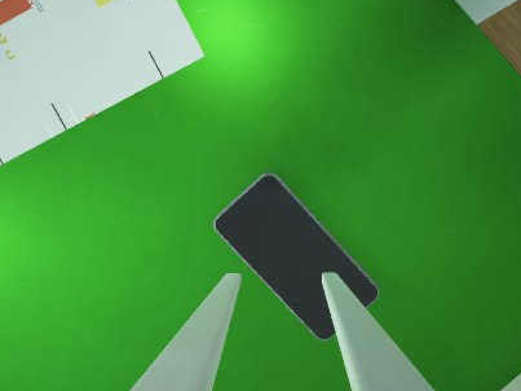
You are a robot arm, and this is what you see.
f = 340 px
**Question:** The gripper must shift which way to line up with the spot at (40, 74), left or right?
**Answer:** Left.

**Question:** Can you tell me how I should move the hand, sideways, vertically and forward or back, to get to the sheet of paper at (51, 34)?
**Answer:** 18 cm to the left, then 14 cm up, then 16 cm forward.

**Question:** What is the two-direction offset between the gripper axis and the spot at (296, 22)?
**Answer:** 1 cm to the right, then 15 cm up.

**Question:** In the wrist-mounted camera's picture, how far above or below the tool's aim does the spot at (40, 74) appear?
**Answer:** 11 cm up.

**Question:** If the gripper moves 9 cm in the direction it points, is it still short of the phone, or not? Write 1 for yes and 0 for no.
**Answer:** 1

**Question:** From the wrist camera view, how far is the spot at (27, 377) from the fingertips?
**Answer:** 32 cm.

